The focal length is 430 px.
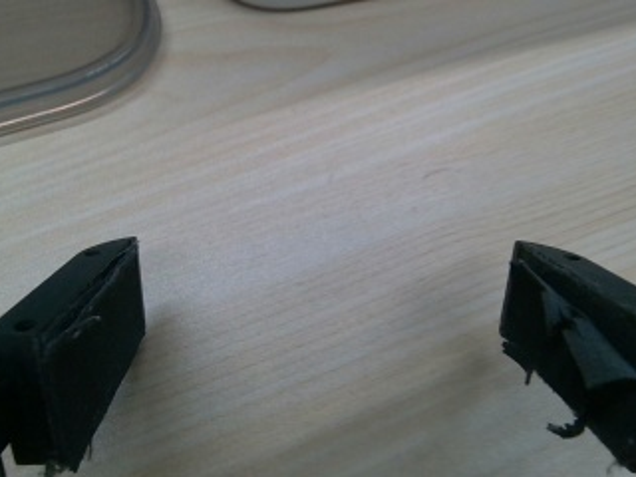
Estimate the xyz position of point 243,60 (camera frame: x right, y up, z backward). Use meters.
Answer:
(-0.026, 0.062, -0.148)

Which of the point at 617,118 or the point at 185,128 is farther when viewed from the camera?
the point at 617,118

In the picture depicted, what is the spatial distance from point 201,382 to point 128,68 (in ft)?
0.331

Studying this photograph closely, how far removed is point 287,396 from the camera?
98 mm

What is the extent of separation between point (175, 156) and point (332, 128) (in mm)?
49

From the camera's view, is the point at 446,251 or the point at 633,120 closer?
the point at 446,251

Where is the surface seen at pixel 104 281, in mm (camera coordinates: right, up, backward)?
(-38, -8, -74)

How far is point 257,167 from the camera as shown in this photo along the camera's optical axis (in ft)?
0.417

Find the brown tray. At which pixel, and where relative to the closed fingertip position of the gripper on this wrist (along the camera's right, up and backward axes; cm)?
(12,94), offset (-9.1, 5.0, -0.6)

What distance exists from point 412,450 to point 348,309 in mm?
34

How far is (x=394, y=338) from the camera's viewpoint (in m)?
0.107

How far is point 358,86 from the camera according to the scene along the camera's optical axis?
0.484ft

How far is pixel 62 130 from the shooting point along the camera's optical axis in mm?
126

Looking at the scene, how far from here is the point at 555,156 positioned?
0.141 metres

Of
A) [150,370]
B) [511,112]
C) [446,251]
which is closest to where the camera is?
[150,370]

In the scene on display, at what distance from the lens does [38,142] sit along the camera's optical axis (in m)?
0.123

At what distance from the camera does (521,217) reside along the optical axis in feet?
0.421

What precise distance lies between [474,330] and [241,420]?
2.37 inches
